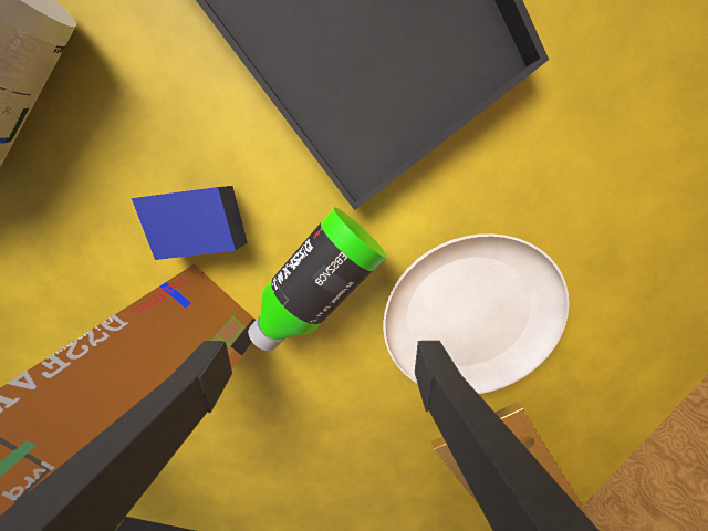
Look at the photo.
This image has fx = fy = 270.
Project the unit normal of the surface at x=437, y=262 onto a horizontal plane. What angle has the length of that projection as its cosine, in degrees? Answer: 74
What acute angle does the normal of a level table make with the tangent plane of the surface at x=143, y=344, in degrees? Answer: 13
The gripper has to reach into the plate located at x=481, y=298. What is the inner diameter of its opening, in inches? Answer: 6.4
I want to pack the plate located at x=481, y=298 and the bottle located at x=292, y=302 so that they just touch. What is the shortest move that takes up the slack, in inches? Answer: 1.0
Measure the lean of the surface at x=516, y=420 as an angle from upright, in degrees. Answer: 90
